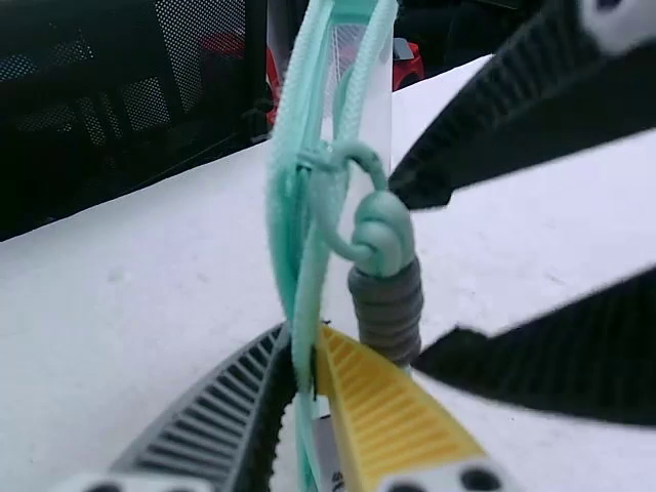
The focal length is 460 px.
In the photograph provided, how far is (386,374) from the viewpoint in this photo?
0.100 m

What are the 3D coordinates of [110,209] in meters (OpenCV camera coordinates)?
(-0.218, -0.036, 0.465)

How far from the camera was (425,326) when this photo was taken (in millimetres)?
323

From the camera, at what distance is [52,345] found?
0.339 metres

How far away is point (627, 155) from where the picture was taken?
465 mm

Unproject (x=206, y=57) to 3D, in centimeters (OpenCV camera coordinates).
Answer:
(-15.2, -23.5, 58.1)

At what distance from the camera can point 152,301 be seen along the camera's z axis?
1.198 feet

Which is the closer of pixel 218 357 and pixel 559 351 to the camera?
pixel 559 351

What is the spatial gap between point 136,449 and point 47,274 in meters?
0.378

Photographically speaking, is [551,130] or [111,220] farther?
[111,220]

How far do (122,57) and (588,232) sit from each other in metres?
0.508

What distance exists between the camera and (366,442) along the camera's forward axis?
0.271 ft

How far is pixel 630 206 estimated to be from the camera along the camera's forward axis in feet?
1.321

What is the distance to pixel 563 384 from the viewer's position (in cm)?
7.3

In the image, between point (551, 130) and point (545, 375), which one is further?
point (551, 130)

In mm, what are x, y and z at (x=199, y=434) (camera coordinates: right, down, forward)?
(-24, 35, 87)

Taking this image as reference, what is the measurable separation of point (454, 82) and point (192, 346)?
505 millimetres

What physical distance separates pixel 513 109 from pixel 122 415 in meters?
0.290

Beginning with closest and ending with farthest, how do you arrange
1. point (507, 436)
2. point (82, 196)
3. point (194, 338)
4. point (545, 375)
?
point (545, 375)
point (507, 436)
point (194, 338)
point (82, 196)

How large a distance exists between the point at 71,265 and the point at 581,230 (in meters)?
0.436

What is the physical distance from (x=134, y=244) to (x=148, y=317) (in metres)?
0.096

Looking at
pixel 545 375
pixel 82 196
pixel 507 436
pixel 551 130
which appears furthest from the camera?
pixel 82 196

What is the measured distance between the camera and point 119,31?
50.6cm
